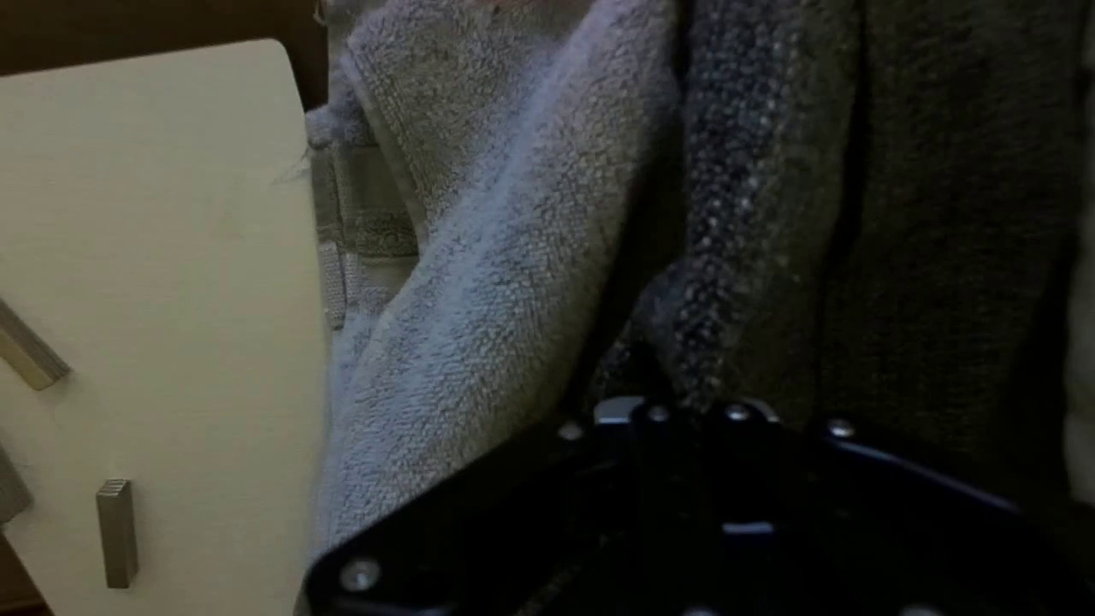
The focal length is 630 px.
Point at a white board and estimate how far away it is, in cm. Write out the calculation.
Location: (198, 214)
Edge pixels: (31, 328), (322, 328)
Span in pixels = 322 − 31 = 291 px
True span ≈ 12.8 cm
Distance from the camera = focal length × true span / span in pixels = 630 × 12.8 / 291 = 27.7 cm
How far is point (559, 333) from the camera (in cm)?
17.8
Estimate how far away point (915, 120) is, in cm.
18.7
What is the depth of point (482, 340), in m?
0.175
